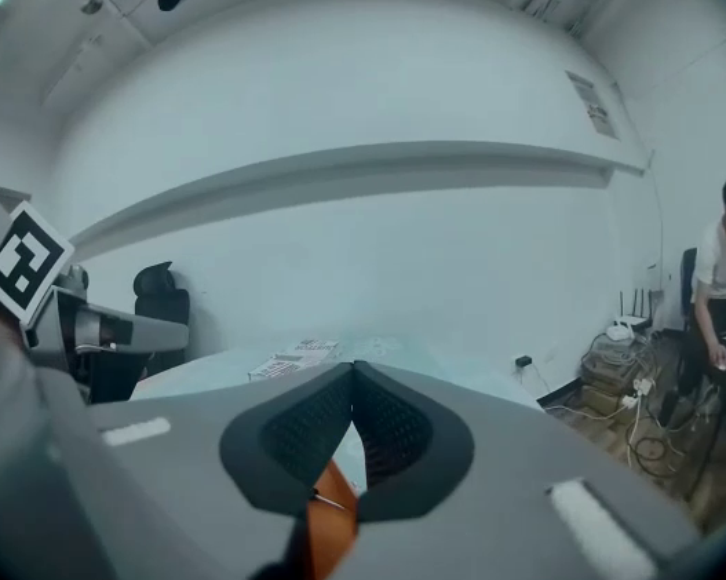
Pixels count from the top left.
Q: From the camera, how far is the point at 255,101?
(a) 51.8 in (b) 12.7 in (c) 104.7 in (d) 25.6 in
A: d
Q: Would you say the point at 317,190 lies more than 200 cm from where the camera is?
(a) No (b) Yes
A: a
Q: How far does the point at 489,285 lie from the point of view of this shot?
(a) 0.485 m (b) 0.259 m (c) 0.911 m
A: c
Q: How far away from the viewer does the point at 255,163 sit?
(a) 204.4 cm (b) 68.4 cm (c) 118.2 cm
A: b
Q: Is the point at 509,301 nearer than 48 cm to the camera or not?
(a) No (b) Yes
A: a
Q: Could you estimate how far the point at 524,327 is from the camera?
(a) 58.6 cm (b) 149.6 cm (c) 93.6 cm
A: c
